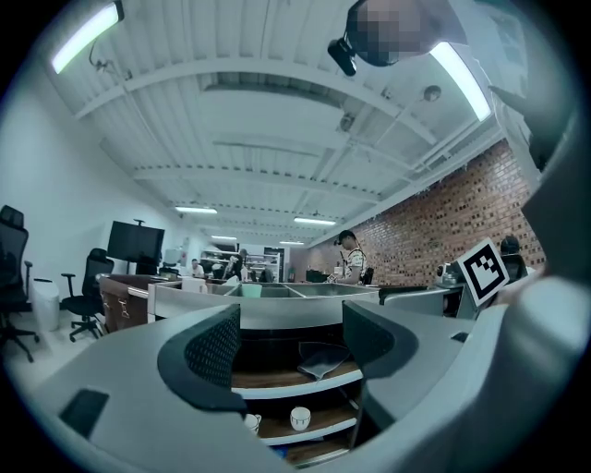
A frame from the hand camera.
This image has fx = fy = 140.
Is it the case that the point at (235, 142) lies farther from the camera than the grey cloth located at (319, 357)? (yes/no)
Yes
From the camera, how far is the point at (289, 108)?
109.5 cm from the camera.
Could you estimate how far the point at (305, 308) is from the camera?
34.2 cm.
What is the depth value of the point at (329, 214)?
465.2 cm.
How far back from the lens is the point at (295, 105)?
It's 106.6 cm away.
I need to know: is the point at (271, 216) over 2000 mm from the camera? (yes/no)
Yes
